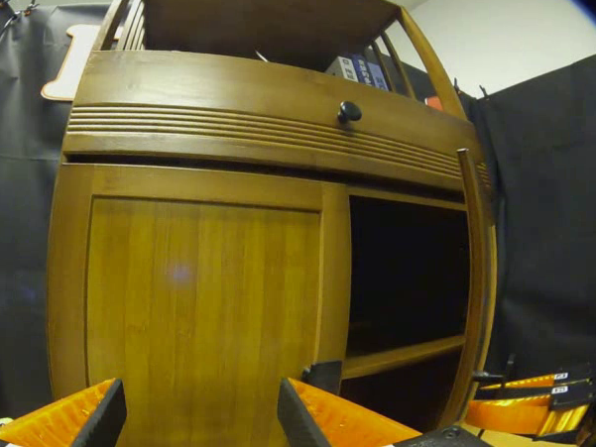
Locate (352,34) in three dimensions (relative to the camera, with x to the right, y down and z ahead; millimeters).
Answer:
(177, -525, 658)

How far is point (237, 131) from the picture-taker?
279mm

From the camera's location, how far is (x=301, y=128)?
1.016 ft

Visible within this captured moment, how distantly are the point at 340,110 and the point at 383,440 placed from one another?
324 millimetres

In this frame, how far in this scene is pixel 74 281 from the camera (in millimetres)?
193

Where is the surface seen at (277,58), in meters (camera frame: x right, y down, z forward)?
(-0.022, -0.496, 0.748)

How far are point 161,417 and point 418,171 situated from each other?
0.396 m

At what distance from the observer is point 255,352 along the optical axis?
9.77 inches

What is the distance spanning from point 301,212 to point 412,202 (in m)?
0.159

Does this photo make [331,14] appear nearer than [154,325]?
No

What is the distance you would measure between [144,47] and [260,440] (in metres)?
0.888

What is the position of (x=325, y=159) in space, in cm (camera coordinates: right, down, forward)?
(3.0, -7.1, 31.0)

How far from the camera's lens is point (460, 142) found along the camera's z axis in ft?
1.390

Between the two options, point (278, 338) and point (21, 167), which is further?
point (21, 167)

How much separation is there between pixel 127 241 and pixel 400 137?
1.078 ft

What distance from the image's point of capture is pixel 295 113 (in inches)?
12.28

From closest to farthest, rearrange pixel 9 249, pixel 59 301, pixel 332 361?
1. pixel 59 301
2. pixel 332 361
3. pixel 9 249

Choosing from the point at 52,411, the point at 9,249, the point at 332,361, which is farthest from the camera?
the point at 9,249

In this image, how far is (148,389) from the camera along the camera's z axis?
0.204 m

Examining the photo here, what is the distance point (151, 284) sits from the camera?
0.222 meters

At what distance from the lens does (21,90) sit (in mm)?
496

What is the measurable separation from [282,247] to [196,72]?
0.217 metres

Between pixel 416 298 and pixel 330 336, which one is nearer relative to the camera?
pixel 330 336
